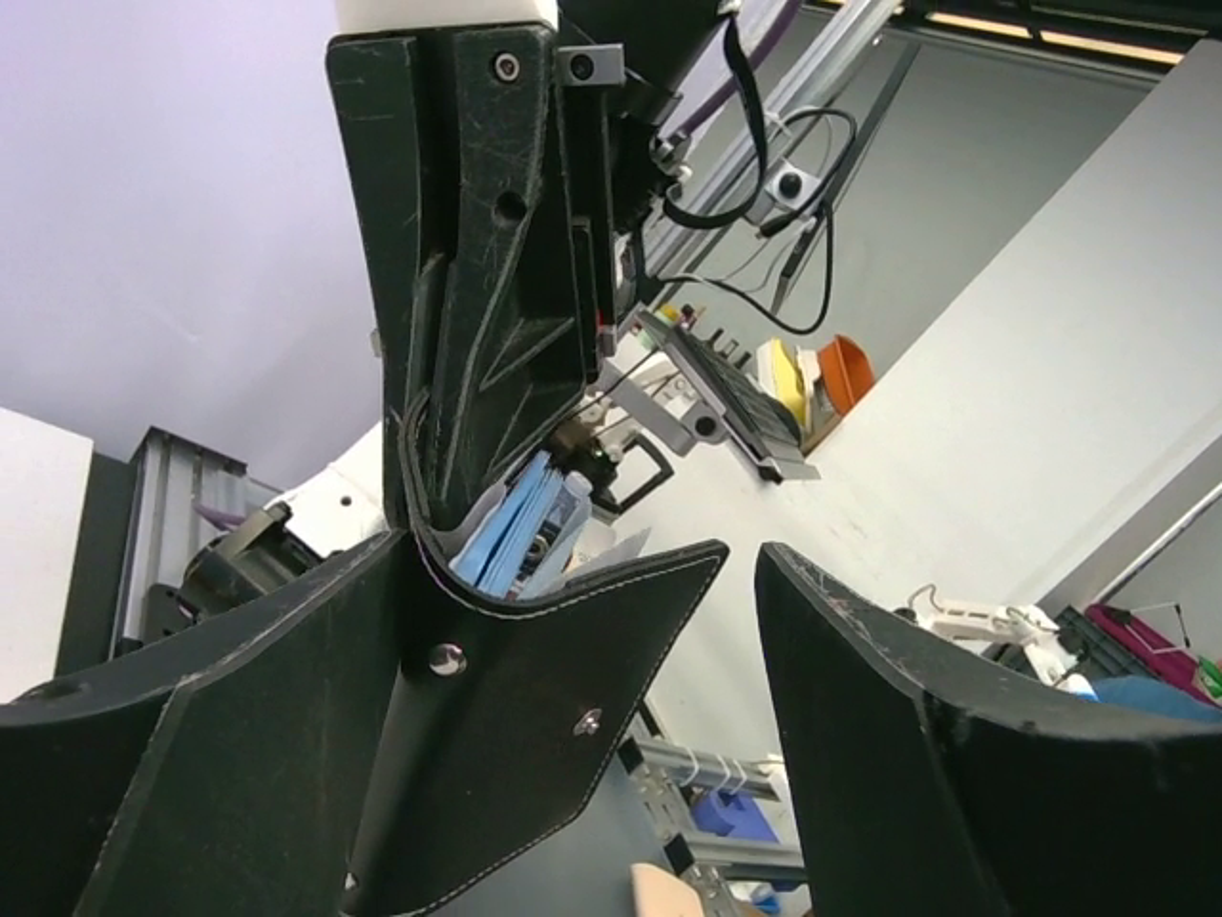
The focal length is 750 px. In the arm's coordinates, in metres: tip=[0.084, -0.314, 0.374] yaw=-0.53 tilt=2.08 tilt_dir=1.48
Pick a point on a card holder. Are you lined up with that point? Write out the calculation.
Card holder: pixel (516, 698)
Where the gripper would land if lowered straight down: (544, 599)
Error right in the image ≈ 0.009 m (as if seen from straight overhead; perspective puts the point's pixel left of the landing spot)
Error up in the image ≈ 0.000 m
Image right, in the arm's axes = (cos(yaw), sin(yaw)) = (cos(-0.53), sin(-0.53)) = (0.863, -0.506)
Image up, in the arm's axes = (-sin(yaw), cos(yaw)) = (0.506, 0.863)
Move = error right × image right + error up × image up = 0.009 × (0.863, -0.506) + 0.000 × (0.506, 0.863) = (0.008, -0.005) m
New position = tip + move = (0.084, -0.314) + (0.008, -0.005) = (0.092, -0.319) m
Length of the move = √(0.008² + (-0.005)²) = 0.009 m
Lined up (within 0.02 m)? 0.009 < 0.02, so yes
